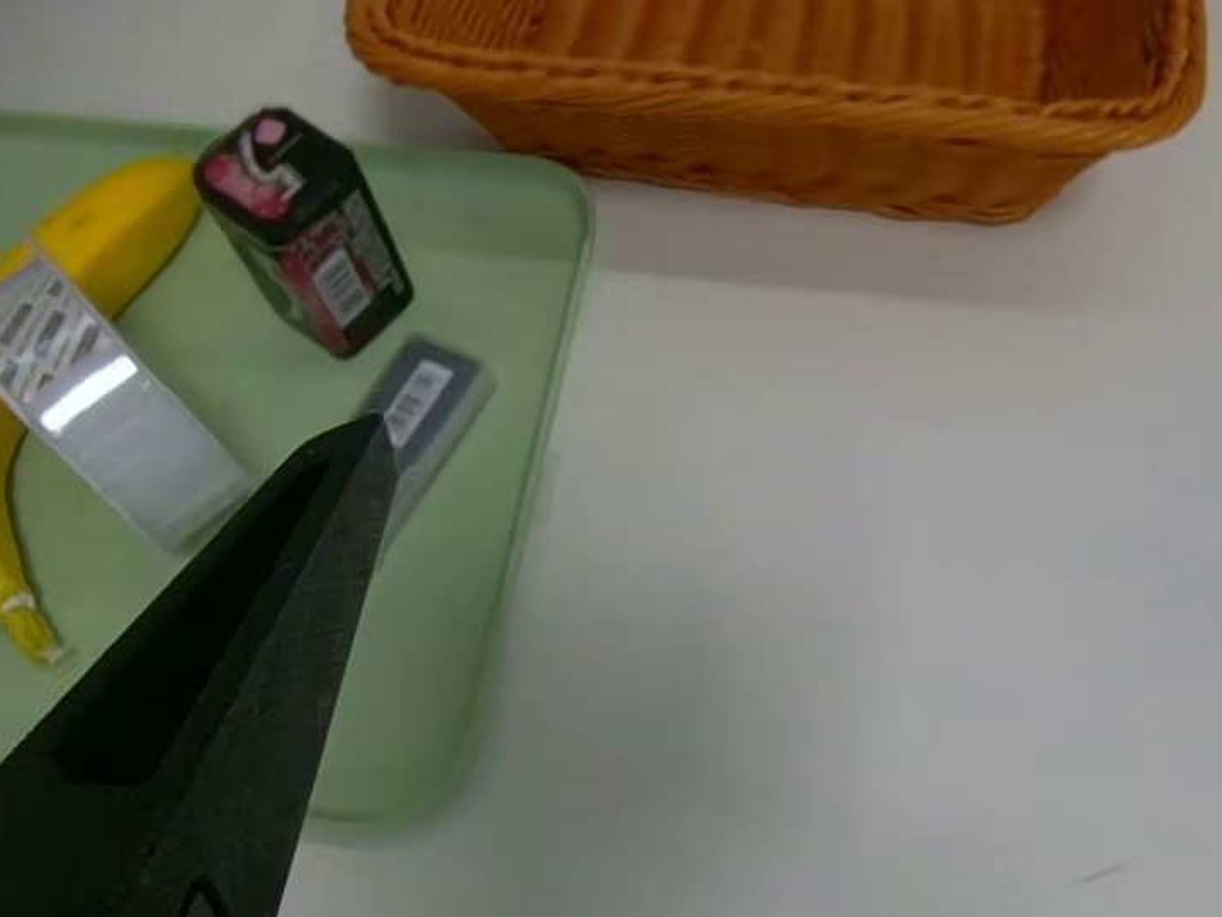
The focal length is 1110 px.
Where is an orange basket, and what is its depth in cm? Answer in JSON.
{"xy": [779, 131], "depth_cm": 39.4}
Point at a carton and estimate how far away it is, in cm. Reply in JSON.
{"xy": [304, 225], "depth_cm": 35.2}
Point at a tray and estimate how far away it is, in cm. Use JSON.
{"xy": [470, 593], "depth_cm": 37.6}
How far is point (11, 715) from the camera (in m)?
0.359
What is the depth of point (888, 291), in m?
0.431
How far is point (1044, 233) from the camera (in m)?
0.443
